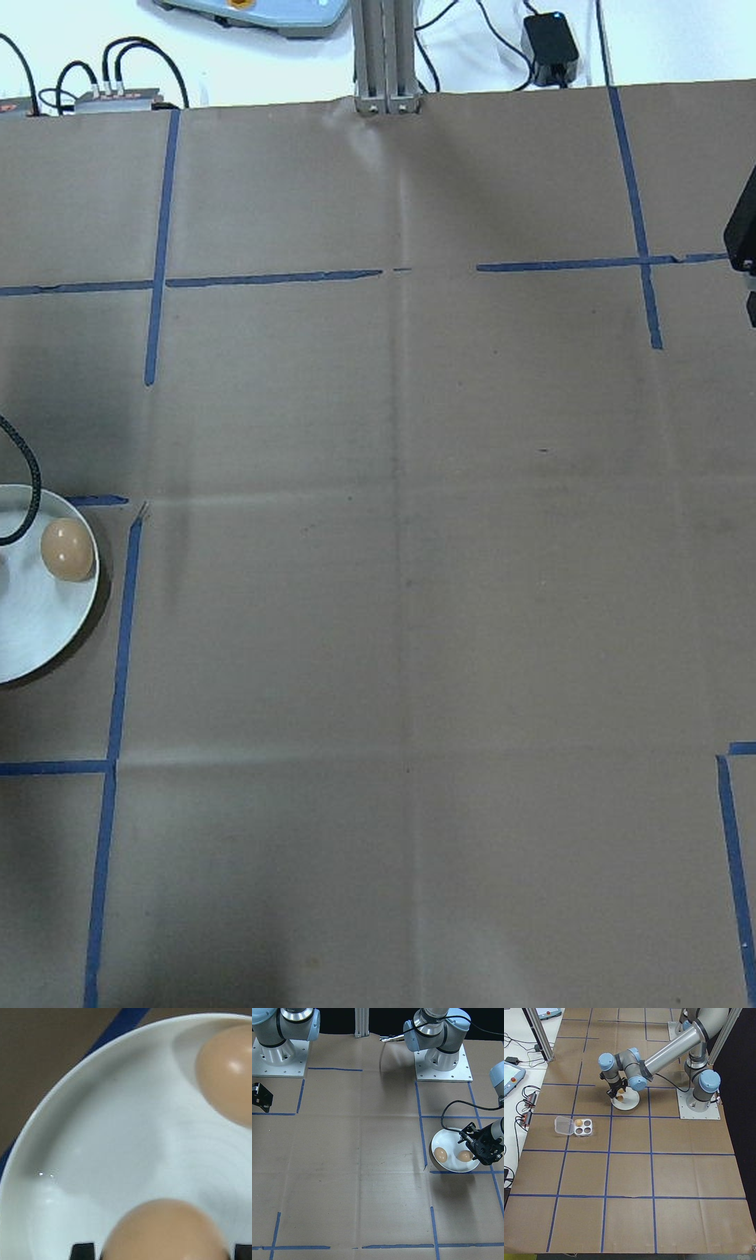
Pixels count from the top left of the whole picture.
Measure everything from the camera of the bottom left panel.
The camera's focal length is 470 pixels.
estimated depth of point 185,1181 ... 22.0 cm
straight-line distance point 140,1015 to the white plate at pixel 95,1160 ... 6.6 cm
sensor-to-white plate at pixel 95,1160 distance ... 20.7 cm
